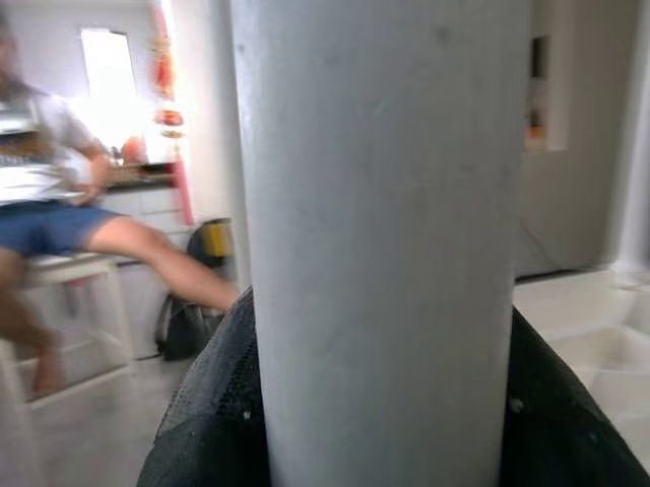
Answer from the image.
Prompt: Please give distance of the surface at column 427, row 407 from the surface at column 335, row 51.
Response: 47 millimetres

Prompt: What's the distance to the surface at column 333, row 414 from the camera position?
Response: 54 millimetres

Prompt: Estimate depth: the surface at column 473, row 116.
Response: 53 millimetres

